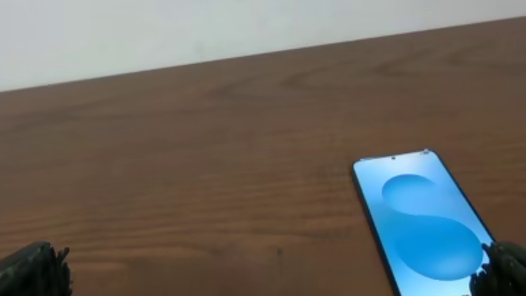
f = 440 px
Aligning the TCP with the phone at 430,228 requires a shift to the right.
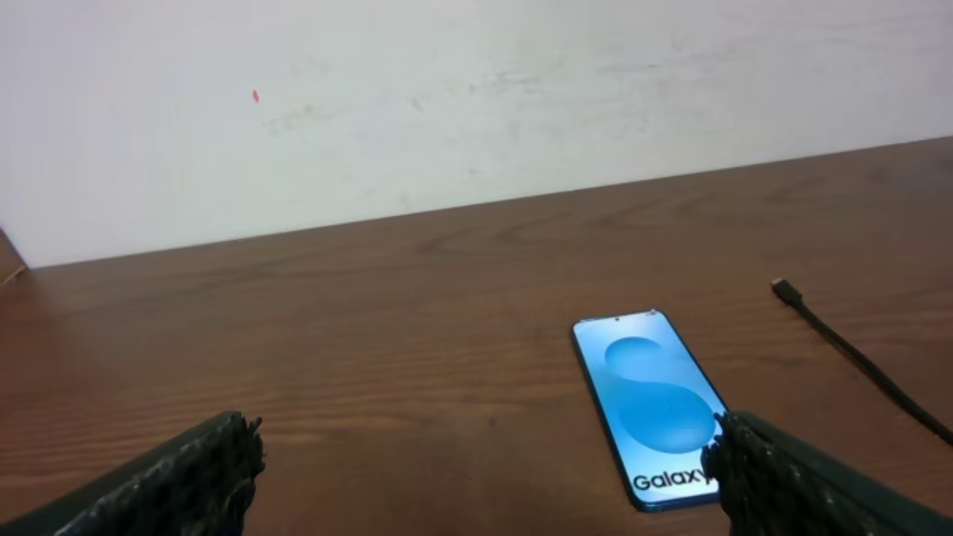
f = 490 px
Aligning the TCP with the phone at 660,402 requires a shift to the right.
